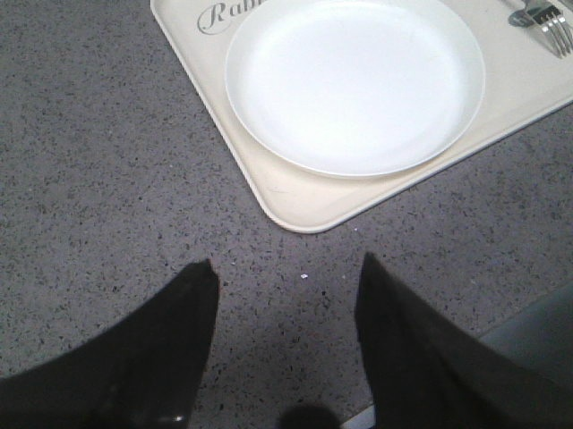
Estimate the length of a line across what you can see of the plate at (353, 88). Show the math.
Physical size ≈ 18.1 cm
Edge pixels: (226, 88), (483, 88)
Apparent size = 483 − 226 = 257 px
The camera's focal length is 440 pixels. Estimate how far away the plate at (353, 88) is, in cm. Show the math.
Distance = focal length × physical size / apparent size = 440 × 18.1 / 257 = 31.0 cm
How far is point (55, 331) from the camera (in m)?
0.263
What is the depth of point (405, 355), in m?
0.090
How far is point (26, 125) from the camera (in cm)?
33.5
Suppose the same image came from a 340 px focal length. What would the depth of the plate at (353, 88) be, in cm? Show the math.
Distance = focal length × physical size / apparent size = 340 × 18.1 / 257 = 23.9 cm
